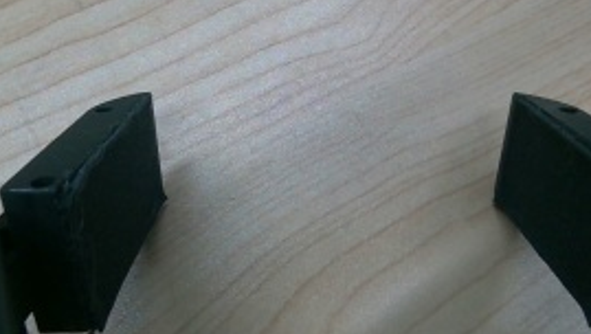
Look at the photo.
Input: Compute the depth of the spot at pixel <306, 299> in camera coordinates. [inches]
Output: Approximately 3.8 in.
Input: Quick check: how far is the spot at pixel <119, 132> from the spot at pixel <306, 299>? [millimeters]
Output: Close to 49 mm.
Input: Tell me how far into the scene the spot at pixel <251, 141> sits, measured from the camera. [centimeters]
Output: Estimated at 10.9 cm.
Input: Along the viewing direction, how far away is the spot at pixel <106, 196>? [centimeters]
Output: The depth is 7.1 cm.
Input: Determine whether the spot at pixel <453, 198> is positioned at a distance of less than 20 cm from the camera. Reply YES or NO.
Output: YES.
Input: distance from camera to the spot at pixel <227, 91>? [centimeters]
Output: It's roughly 11.3 cm from the lens.
